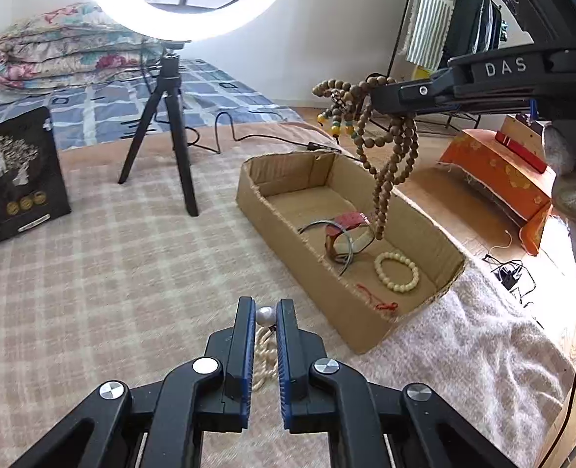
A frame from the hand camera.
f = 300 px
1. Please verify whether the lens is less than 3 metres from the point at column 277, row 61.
yes
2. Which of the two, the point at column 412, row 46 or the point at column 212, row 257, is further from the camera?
point at column 412, row 46
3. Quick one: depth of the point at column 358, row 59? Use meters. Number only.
1.94
